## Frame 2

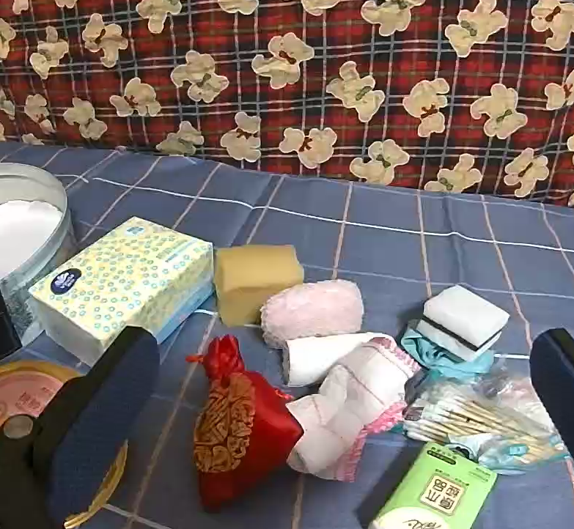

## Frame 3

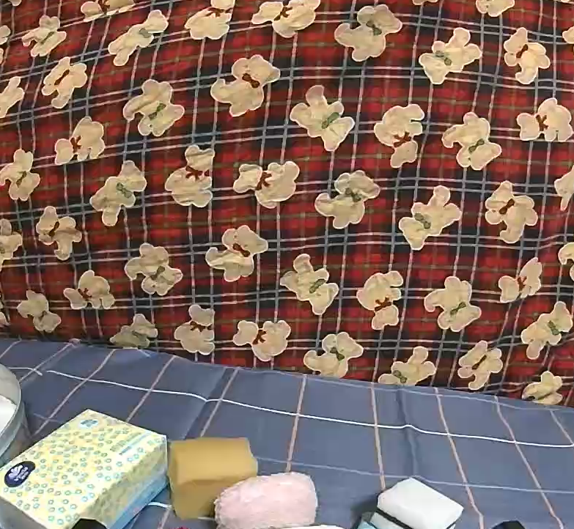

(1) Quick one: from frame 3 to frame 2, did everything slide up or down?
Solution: Up
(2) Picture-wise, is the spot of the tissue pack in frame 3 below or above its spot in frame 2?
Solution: Below
